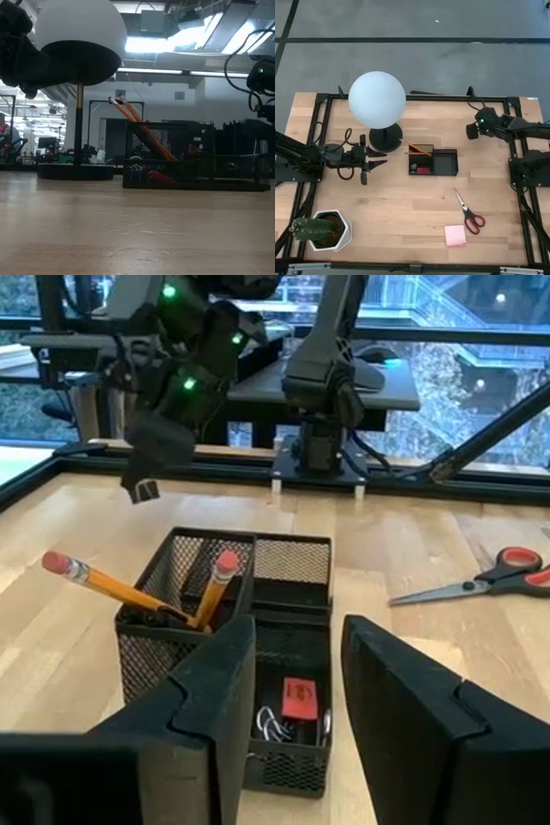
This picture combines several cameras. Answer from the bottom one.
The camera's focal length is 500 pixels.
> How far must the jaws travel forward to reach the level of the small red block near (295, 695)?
The small red block near (295, 695) is 16.8 centimeters ahead.
